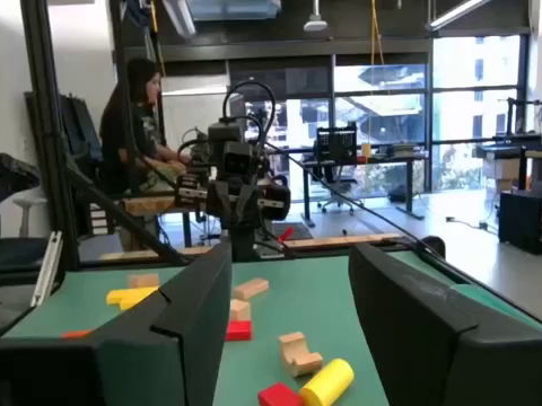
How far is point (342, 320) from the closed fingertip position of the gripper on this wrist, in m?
0.459

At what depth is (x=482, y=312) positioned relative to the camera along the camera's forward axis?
6.7 cm

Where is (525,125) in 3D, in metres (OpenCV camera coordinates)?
(3.248, -0.987, 4.719)

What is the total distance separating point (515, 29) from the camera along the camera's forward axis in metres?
4.868

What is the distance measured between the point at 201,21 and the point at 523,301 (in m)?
4.565

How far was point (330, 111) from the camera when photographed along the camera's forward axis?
195.20 inches

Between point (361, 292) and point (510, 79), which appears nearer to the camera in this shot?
point (361, 292)

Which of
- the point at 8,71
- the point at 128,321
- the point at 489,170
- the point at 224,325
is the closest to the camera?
the point at 128,321

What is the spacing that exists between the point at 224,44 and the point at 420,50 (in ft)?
8.516

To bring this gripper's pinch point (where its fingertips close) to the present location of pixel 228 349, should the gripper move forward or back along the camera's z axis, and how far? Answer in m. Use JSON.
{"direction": "forward", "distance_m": 0.367}

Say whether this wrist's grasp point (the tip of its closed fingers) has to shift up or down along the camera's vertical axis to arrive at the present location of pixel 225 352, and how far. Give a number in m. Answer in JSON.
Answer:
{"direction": "down", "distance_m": 0.172}

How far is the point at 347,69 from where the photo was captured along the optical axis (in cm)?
490.1

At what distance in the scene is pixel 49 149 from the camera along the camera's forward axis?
699mm

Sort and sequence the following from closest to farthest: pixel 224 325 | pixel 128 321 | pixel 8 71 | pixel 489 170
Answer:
pixel 128 321, pixel 224 325, pixel 8 71, pixel 489 170

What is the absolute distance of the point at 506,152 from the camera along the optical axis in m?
4.495

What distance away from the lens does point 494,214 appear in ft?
14.567

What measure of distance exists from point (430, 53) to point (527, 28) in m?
1.299

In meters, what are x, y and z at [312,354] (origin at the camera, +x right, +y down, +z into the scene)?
(0.046, 0.171, 0.415)

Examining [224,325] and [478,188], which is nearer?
[224,325]

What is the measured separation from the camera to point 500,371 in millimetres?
50

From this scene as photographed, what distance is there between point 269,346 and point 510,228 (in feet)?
13.146

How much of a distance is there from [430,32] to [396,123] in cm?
125.8

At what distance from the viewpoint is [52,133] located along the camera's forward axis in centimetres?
69.4

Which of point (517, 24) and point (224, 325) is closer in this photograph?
point (224, 325)

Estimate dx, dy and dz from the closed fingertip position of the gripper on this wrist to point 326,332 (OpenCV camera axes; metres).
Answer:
(0.068, 0.159, 0.397)

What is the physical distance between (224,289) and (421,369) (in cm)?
4.7

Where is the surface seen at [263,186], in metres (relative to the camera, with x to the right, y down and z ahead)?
(-0.012, -0.026, 0.596)
